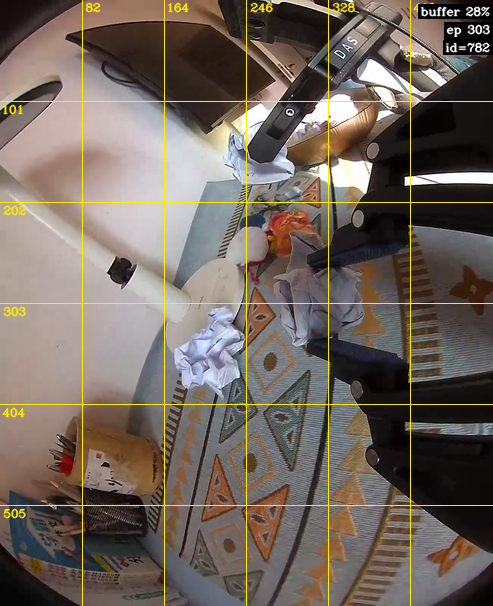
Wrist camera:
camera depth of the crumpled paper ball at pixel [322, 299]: 114mm
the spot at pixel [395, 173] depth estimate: 60mm
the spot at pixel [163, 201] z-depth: 411mm
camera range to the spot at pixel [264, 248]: 286mm
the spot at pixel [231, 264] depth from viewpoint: 315mm
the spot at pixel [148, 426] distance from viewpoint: 285mm
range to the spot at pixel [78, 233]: 226mm
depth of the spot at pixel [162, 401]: 295mm
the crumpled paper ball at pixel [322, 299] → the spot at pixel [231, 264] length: 217mm
